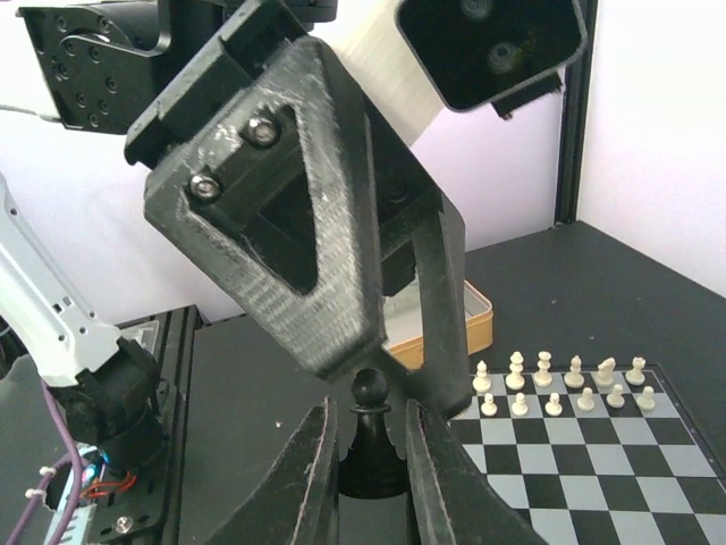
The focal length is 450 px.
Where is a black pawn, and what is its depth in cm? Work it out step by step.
Position in the image: (374, 474)
Opposite edges: (373, 369), (373, 499)
Size in the image = 499 - 369 = 130 px
True size: about 2.6 cm
Depth = focal length * true size / size in the image = 450 * 2.6 / 130 = 9.0 cm
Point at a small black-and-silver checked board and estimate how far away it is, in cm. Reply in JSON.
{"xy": [608, 476], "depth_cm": 38.8}
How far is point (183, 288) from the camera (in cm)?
75.8
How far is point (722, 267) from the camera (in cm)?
60.1
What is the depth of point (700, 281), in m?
0.639
